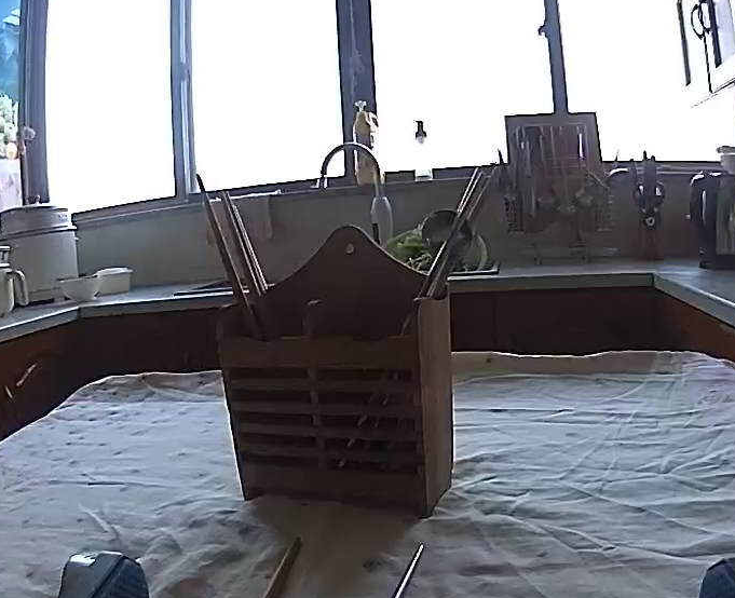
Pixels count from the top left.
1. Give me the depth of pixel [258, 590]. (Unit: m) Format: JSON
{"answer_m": 0.32}
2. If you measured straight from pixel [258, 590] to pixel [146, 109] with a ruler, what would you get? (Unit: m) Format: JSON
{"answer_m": 2.36}
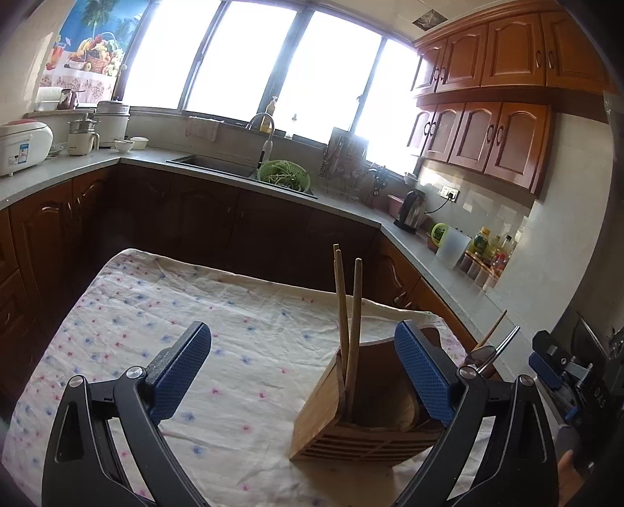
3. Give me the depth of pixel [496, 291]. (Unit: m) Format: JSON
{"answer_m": 0.72}
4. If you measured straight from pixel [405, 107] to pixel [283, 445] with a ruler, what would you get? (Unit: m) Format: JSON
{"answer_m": 2.15}
